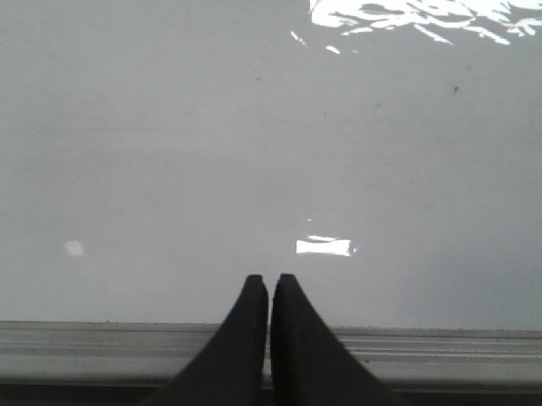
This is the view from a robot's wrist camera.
(1) How far off is the point at x=319, y=342 from the point at x=27, y=159? Answer in inches.
Solution: around 5.6 inches
(2) Is the point at x=507, y=218 located more distant from the camera compared to the point at x=319, y=342? Yes or no?
Solution: yes
(3) Estimate depth: the point at x=201, y=144. Answer in inches.
Solution: around 6.6 inches
(4) At what distance from the camera does the point at x=5, y=230 appear? Answer in inches.
Solution: around 6.4 inches
(5) How far is the point at x=24, y=96 from me, looking through this camera? Answer in inches.
Solution: around 6.6 inches
(6) Depth to the point at x=27, y=159, please. Answer in inches.
Solution: around 6.5 inches
(7) What's the camera's distance to the point at x=4, y=79? Answer in inches.
Solution: around 6.6 inches
(8) Distance from the point at x=4, y=79 to the point at x=201, y=144? Answer in inches.
Solution: around 3.2 inches
